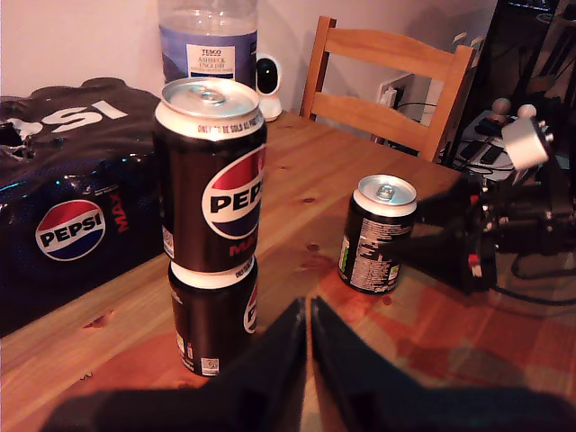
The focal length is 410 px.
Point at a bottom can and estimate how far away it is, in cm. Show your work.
Pixel: (212, 303)
Endpoints: (175, 320), (255, 314)
Size in the image = sqrt((255 - 175)**2 + (320 - 314)**2) = 80 px
Actual size ~ 6.0 cm
Depth = focal length * actual size / size in the image = 410 * 6.0 / 80 = 30.8 cm
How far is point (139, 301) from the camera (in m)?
0.40
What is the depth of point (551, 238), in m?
0.34
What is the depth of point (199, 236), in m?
0.25
